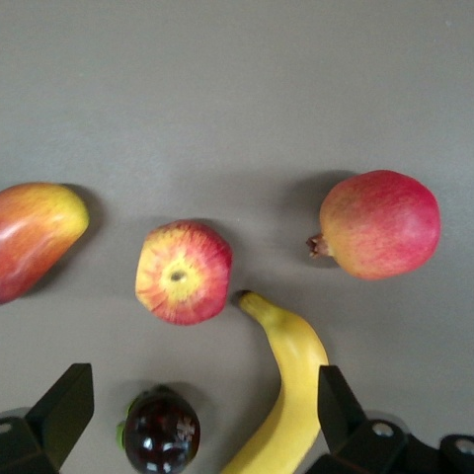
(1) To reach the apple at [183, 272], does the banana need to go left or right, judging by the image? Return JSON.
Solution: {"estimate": "left"}
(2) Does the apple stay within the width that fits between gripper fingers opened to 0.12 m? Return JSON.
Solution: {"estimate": true}
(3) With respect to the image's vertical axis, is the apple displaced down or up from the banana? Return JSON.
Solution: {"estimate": "up"}
